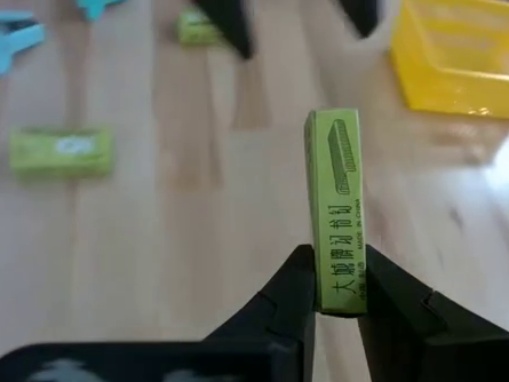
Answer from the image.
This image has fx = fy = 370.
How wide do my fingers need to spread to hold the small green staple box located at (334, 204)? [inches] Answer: 0.5 inches
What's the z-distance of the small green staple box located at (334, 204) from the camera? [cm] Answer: 9.2 centimetres
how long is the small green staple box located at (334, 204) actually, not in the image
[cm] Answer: 5.1 centimetres
